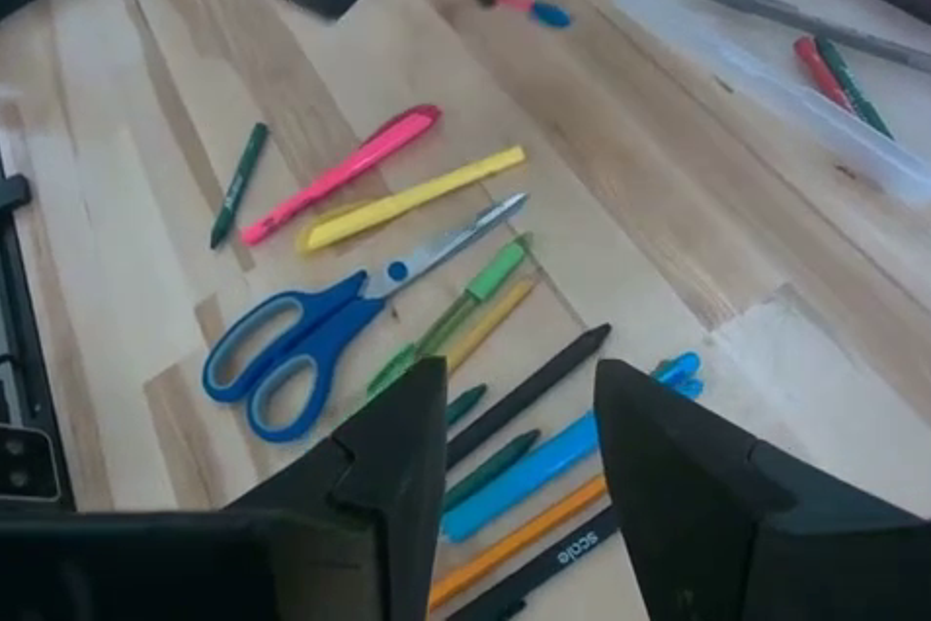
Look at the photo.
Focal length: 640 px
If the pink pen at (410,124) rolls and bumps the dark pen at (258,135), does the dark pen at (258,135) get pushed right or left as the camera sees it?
left

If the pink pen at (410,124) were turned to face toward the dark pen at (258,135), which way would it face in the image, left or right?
left

